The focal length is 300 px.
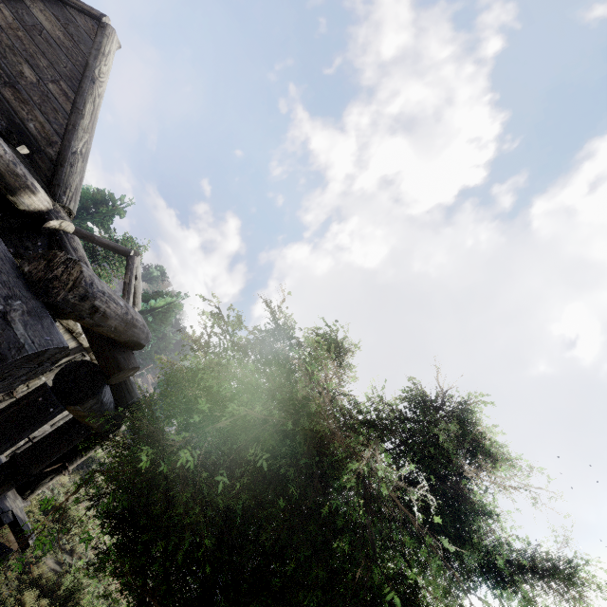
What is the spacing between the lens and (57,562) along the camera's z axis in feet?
31.5

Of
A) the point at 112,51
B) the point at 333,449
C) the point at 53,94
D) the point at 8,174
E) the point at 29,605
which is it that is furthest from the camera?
the point at 29,605

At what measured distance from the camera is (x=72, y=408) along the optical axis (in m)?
4.00

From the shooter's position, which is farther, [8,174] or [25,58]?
[25,58]

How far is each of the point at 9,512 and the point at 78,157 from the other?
6552 mm

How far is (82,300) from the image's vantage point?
8.29 ft

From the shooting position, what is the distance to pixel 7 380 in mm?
1993

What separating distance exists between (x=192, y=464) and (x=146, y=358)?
4894cm

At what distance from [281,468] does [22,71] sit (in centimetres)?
792

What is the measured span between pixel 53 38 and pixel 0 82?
1.75 m

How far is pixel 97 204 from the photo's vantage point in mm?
28891

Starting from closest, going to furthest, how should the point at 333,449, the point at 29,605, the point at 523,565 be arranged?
the point at 333,449 → the point at 523,565 → the point at 29,605

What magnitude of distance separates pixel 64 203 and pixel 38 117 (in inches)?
74.3

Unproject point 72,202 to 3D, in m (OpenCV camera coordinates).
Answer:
(-3.69, -1.61, 4.84)

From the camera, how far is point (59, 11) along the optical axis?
6414 mm

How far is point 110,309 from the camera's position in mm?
3016

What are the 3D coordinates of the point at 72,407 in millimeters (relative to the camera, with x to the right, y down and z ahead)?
(-3010, 1353, 3955)

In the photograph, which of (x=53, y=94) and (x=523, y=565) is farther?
(x=53, y=94)

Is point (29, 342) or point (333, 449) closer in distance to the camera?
point (29, 342)

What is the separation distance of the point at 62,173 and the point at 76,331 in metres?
3.47

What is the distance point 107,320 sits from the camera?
123 inches

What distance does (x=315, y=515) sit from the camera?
2.88 meters

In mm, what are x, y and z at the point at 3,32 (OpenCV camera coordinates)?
(-5594, -5046, 5656)
